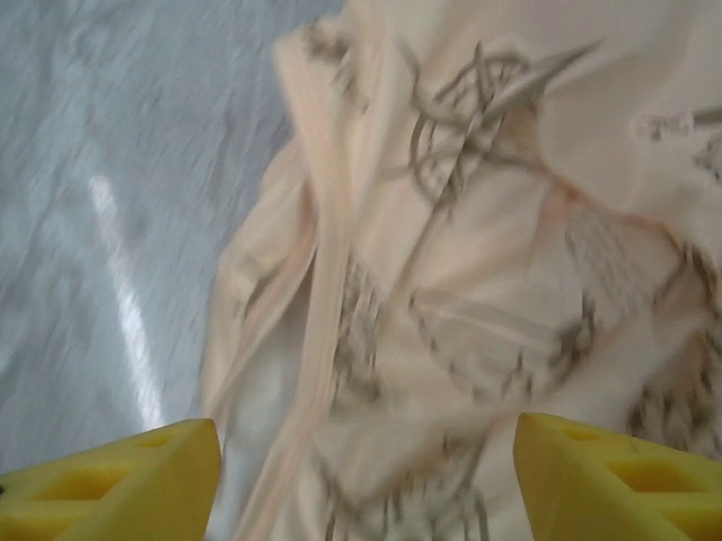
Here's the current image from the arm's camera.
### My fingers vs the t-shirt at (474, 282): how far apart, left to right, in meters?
Roughly 0.046 meters right.

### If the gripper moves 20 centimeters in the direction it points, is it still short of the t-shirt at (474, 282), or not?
No.

